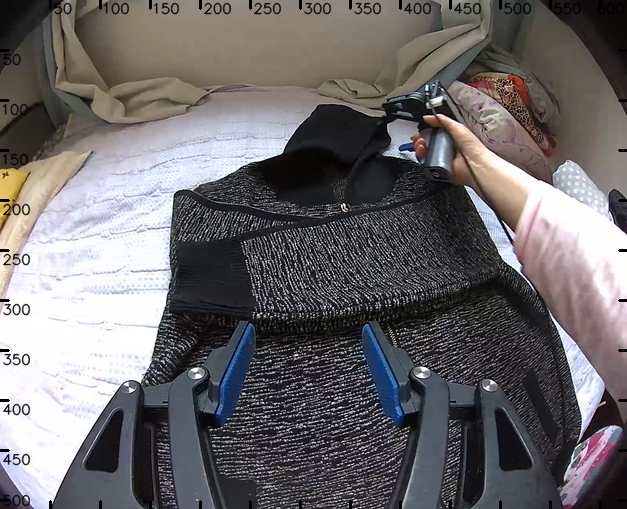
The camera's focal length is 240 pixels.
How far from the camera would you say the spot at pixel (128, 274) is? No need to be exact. About 22 centimetres.
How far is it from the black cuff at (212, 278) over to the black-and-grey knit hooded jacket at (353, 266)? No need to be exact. Close to 14 centimetres.
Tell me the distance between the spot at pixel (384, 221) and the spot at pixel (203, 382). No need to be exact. I'd say 27 centimetres.
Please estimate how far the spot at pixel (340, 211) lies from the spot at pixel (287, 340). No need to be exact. Just about 19 centimetres.
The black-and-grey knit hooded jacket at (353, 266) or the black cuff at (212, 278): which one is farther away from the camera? The black-and-grey knit hooded jacket is further away.
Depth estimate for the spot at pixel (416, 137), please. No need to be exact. I'd say 28 centimetres.
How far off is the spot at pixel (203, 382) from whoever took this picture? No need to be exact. The spot at pixel (203, 382) sits about 7 centimetres away.
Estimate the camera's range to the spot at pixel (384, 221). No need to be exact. I'd say 28 centimetres.
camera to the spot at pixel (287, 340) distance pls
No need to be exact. Approximately 20 centimetres.
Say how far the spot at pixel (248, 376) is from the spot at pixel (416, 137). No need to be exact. They're about 36 centimetres apart.
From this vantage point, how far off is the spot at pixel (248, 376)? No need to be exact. The spot at pixel (248, 376) sits about 18 centimetres away.
